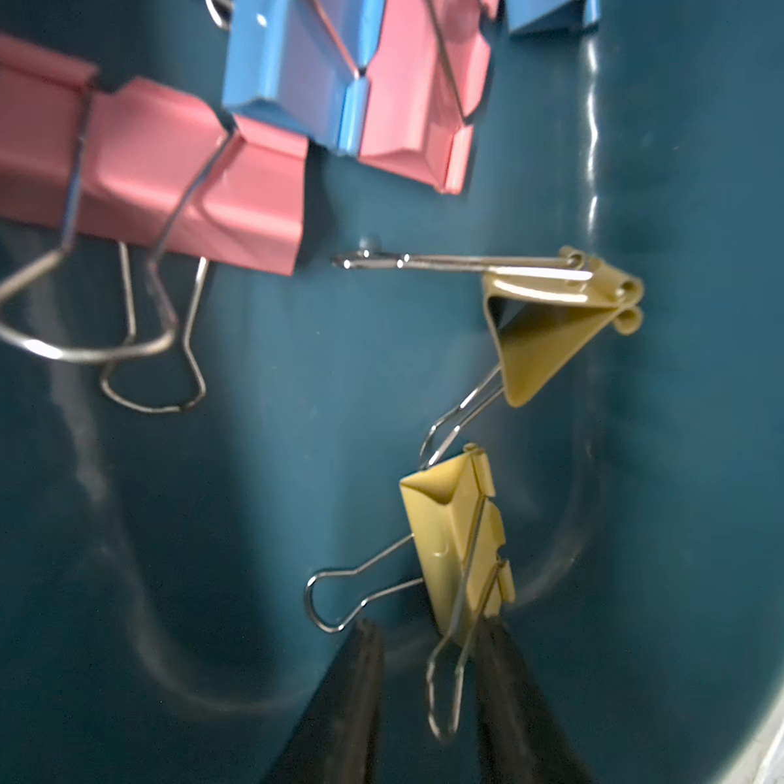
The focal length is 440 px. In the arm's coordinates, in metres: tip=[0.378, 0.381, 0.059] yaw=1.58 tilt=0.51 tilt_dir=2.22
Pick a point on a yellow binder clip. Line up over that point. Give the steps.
Yellow binder clip: at (454, 515)
Where the gripper would land: (383, 558)
Gap right in the picture ≈ 0.013 m
Gap up in the picture ≈ 0.017 m
Picture right, in the arm's axes = (cos(yaw), sin(yaw)) = (cos(1.58), sin(1.58)) = (-0.009, 1.000)
Picture up, in the arm's axes = (-sin(yaw), cos(yaw)) = (-1.000, -0.009)
Move = gap right × picture right + gap up × picture up = 0.013 × (-0.009, 1.000) + 0.017 × (-1.000, -0.009) = (-0.017, 0.013) m
New position = tip + move = (0.378, 0.381) + (-0.017, 0.013) = (0.361, 0.394) m
Distance to move = √((-0.017)² + 0.013²) = 0.021 m
Lined up before the move (within 0.02 m)? 0.021 ≥ 0.02, so no
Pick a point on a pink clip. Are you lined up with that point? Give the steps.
Pink clip: at (419, 137)
Where the gripper would land: (383, 558)
Gap right in the picture ≈ 0.002 m
Gap up in the picture ≈ 0.098 m
Picture right, in the arm's axes = (cos(yaw), sin(yaw)) = (cos(1.58), sin(1.58)) = (-0.009, 1.000)
Picture up, in the arm's axes = (-sin(yaw), cos(yaw)) = (-1.000, -0.009)
Move = gap right × picture right + gap up × picture up = 0.002 × (-0.009, 1.000) + 0.098 × (-1.000, -0.009) = (-0.098, 0.001) m
New position = tip + move = (0.378, 0.381) + (-0.098, 0.001) = (0.280, 0.382) m
Distance to move = √((-0.098)² + 0.001²) = 0.098 m
Lined up (within 0.02 m)? 0.098 ≥ 0.02, so no
